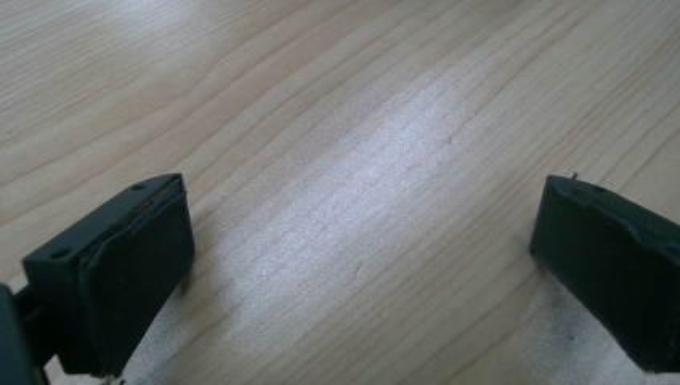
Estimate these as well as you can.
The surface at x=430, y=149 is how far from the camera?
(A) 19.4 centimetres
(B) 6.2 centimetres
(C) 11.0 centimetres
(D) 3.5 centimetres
C
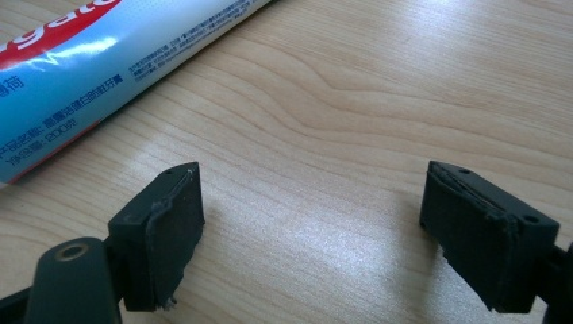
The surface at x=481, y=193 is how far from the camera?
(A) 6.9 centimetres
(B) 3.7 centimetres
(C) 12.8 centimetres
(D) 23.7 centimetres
A
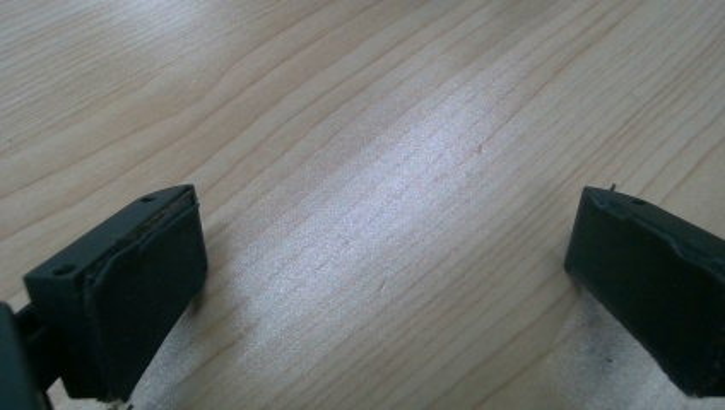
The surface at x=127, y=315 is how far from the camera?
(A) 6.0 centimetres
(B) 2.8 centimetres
A
